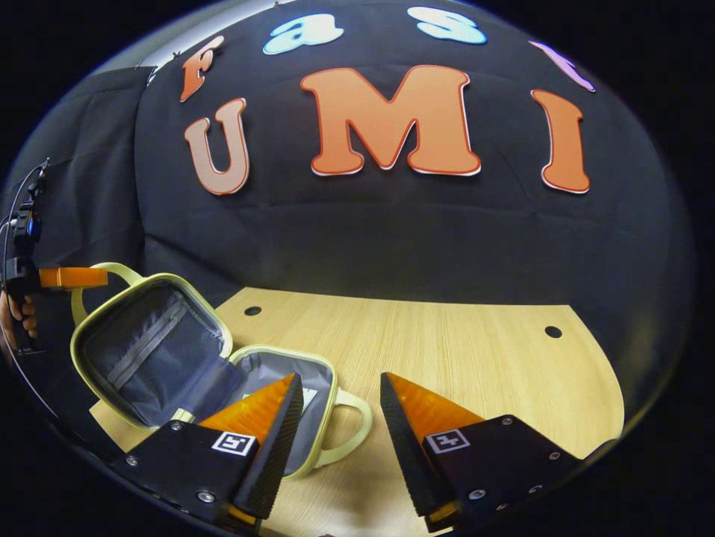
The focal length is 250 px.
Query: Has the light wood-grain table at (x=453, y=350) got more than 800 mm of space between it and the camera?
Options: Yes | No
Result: No
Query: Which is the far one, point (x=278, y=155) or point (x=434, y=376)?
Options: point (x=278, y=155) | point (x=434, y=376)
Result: point (x=278, y=155)
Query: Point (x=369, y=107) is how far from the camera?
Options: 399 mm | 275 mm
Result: 399 mm
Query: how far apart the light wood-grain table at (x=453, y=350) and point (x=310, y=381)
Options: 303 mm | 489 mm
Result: 303 mm
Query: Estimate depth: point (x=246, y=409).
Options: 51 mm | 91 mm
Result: 91 mm
